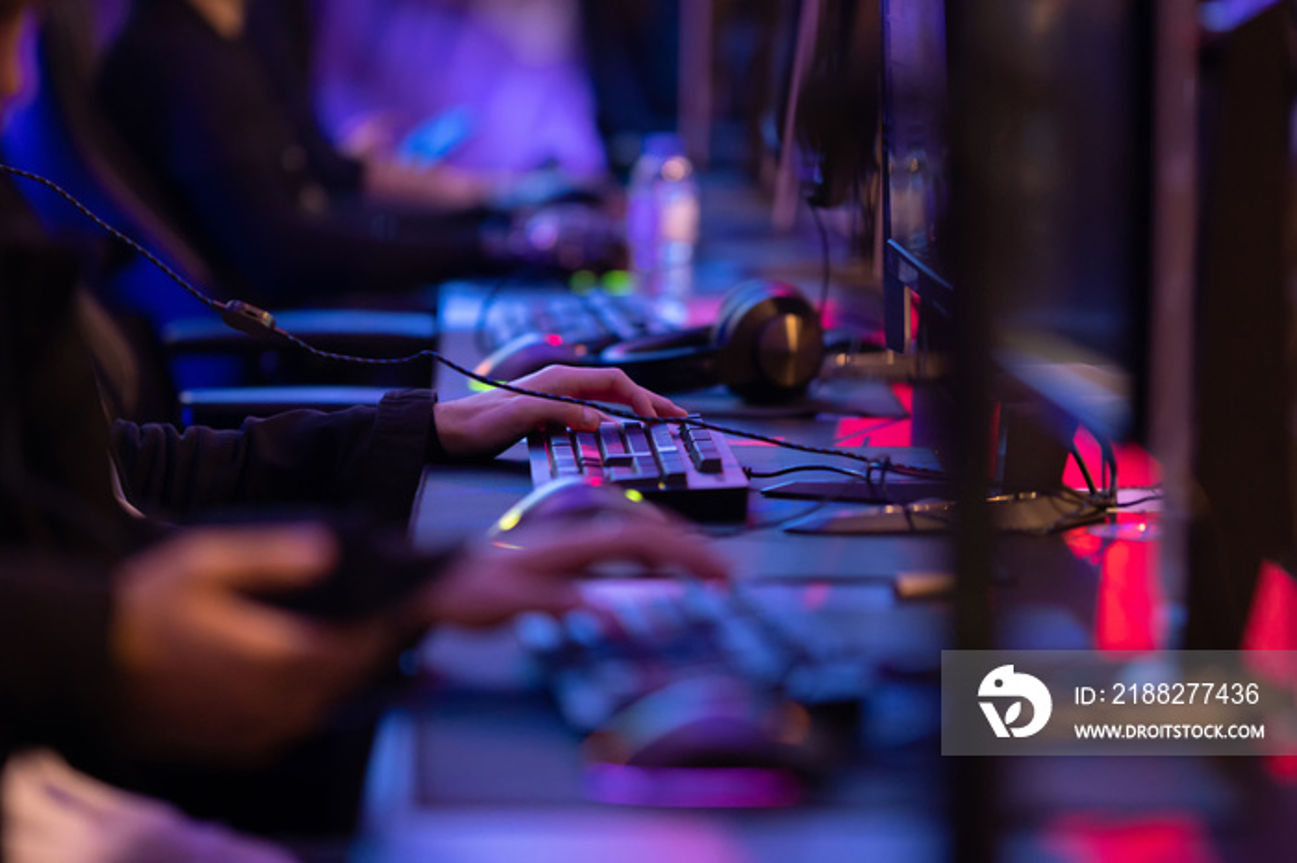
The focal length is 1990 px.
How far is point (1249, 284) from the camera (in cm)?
108.8
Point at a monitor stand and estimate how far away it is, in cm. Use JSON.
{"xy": [934, 502], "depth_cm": 124.4}
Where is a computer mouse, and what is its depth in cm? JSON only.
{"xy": [703, 747], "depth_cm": 90.7}
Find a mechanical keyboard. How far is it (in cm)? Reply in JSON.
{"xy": [690, 649], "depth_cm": 97.3}
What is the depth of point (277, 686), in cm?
86.5
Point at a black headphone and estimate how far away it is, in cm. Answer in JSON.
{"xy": [734, 347], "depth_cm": 158.0}
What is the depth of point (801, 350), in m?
1.581
